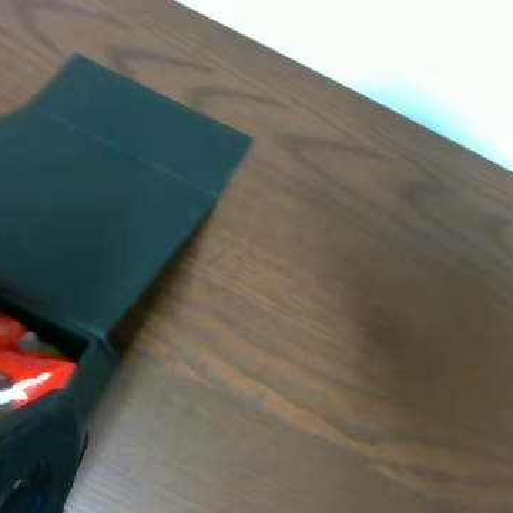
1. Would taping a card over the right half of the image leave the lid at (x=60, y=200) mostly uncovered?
yes
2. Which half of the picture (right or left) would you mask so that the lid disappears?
left
